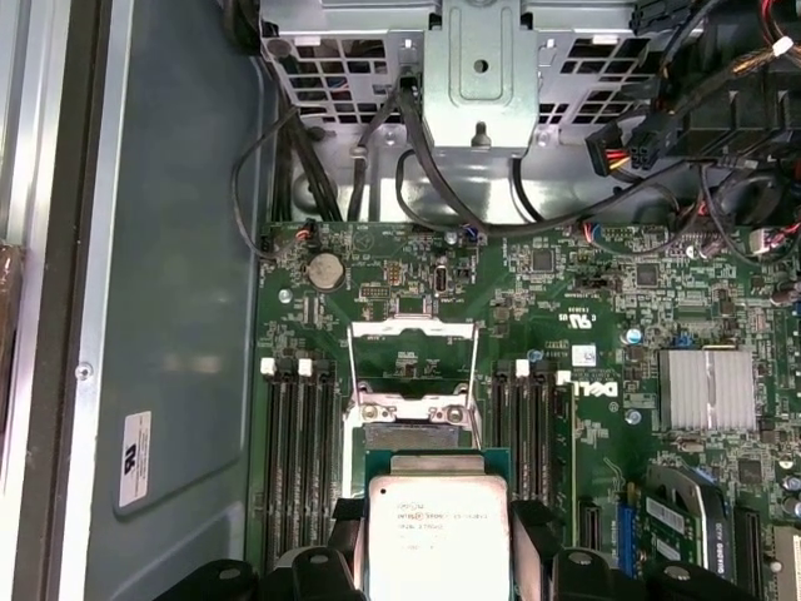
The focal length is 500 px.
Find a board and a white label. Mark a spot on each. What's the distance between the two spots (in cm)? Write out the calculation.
Board: pixel (601, 314), depth ≈ 27.6 cm
White label: pixel (135, 457), depth ≈ 17.0 cm
Difference in the image plane ≈ 20.9 cm
Depth difference = 27.6 − 17.0 = 10.6 cm
Total distance = √(difference in the image plane² + depth difference²) = √(20.9² + 10.6²) = 23.4 cm
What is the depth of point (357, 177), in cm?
30.6
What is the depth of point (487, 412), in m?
0.272
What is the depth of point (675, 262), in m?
0.277
